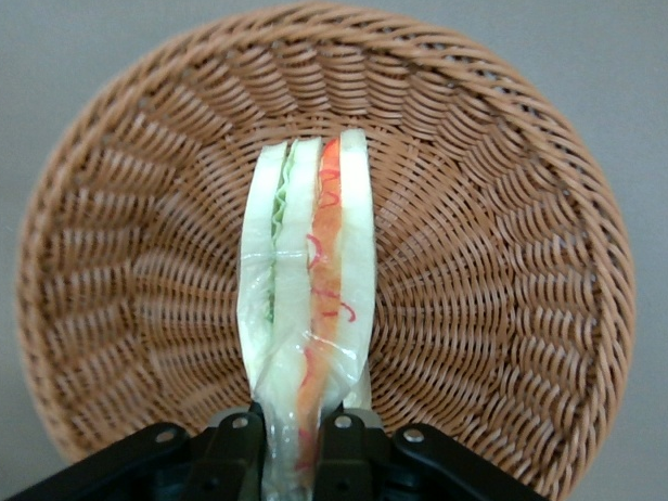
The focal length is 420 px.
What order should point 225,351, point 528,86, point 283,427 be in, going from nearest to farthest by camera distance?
point 283,427 → point 528,86 → point 225,351

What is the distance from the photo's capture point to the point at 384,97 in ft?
0.667

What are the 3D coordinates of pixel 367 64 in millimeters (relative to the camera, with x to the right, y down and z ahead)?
(15, -83, 188)

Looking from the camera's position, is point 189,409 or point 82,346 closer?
point 82,346

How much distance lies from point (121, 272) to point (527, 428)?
0.237 metres

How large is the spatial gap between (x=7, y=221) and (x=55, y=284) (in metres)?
0.083

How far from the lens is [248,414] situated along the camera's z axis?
0.399ft

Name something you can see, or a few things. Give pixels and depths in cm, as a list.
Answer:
- sandwich (312, 283): 15.0 cm

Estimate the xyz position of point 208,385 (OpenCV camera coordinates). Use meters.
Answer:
(-0.075, 0.080, 0.249)

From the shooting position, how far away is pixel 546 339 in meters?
0.215

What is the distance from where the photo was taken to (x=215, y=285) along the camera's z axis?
24.0cm

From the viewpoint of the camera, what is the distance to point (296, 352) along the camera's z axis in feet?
0.450

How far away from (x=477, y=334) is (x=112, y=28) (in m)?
0.266

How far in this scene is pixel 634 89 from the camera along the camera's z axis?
0.743 feet

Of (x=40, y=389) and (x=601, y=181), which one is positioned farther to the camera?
(x=40, y=389)

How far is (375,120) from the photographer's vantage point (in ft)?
0.725

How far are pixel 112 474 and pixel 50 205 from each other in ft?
0.482

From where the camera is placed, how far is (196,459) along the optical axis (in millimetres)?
108
